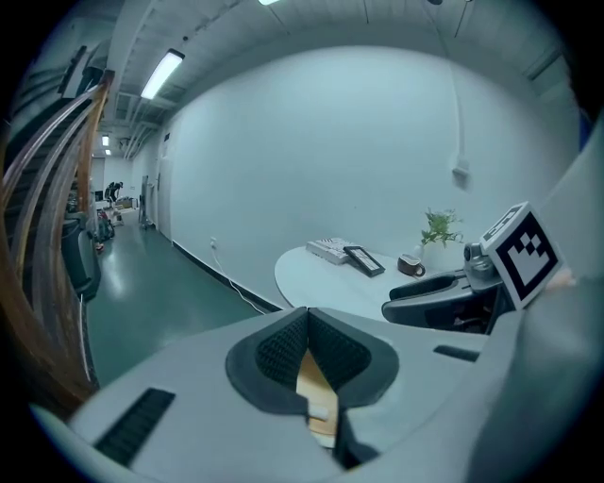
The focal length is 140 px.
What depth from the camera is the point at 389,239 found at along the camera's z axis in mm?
698

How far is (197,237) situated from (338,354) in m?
1.80

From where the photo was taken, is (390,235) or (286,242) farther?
(286,242)

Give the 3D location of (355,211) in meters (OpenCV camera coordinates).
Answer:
(0.274, -0.155, 0.743)

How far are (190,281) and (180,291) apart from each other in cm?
16.8

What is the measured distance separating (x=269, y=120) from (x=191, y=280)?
64.24 inches

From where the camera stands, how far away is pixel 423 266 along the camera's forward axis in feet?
1.54

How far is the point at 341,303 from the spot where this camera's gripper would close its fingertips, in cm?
23.6

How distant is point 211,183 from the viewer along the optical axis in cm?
113.9

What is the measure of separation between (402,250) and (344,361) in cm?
79.4

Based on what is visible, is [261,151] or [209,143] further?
[209,143]

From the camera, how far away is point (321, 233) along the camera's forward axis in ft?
2.75

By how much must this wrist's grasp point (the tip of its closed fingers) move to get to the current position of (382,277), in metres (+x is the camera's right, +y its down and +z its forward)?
(0.271, 0.083, 0.356)

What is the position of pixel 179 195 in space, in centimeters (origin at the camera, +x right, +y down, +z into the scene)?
(-159.8, -56.9, 143.2)

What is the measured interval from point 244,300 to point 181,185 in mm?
1593

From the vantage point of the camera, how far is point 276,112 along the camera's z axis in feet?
2.58

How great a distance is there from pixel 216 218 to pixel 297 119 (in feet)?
3.46

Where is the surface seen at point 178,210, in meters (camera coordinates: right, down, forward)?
(-1.654, -0.385, 1.492)

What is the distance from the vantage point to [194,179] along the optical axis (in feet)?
4.09

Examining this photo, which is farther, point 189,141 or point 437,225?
point 189,141

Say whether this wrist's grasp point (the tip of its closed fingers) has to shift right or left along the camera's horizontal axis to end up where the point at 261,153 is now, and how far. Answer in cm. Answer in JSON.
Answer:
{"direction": "left", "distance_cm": 31.0}

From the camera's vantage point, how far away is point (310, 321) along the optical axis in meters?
0.10

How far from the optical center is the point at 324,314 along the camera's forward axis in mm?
94

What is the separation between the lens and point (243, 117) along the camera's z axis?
2.928 ft

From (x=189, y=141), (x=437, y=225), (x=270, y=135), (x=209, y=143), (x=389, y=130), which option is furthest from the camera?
(x=189, y=141)

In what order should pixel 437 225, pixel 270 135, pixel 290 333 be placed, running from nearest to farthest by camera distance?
pixel 290 333
pixel 437 225
pixel 270 135

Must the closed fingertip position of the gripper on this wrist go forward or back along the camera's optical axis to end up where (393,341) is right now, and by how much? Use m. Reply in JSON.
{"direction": "back", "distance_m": 0.054}
